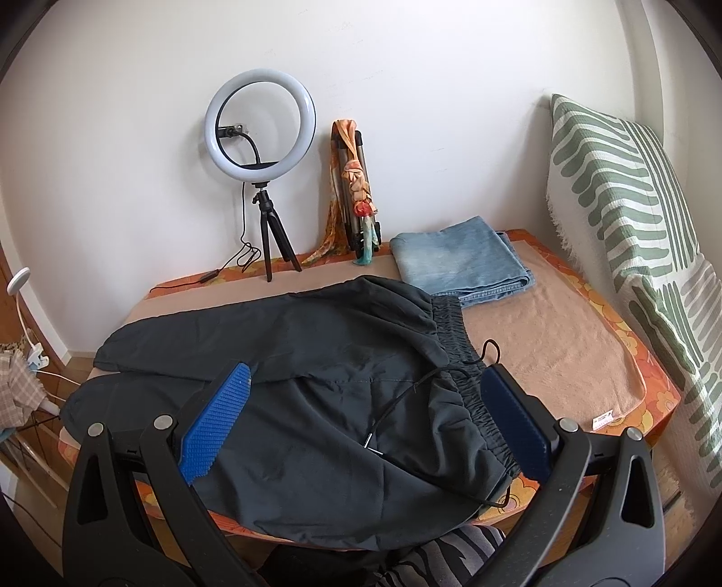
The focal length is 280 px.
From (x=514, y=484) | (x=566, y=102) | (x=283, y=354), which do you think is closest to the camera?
(x=514, y=484)

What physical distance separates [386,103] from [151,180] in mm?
659

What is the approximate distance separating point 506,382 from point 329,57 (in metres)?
0.681

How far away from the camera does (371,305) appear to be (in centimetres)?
47.2

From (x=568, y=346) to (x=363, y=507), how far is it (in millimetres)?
379

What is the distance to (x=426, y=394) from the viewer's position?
12.98 inches

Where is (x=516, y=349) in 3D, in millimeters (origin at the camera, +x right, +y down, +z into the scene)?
(236, 97, 374)

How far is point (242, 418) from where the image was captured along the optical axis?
0.336 metres

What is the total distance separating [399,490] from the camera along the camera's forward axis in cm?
24.1

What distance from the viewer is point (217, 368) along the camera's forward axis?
41.7 centimetres

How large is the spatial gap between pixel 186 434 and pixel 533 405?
0.109 m

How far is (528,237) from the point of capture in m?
0.677

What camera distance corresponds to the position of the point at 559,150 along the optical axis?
1.685ft

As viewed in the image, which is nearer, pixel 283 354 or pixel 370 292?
pixel 283 354

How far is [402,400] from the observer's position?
0.331 meters

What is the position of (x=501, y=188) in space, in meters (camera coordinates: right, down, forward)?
(0.379, -0.269, 0.667)

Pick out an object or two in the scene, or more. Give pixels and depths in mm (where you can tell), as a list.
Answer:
- green-striped pillow (632, 217)
- tripod (260, 131): 553 mm
- pants (316, 361): 392 mm
- orange scarf (354, 194): 561 mm

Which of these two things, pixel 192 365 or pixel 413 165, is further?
pixel 413 165
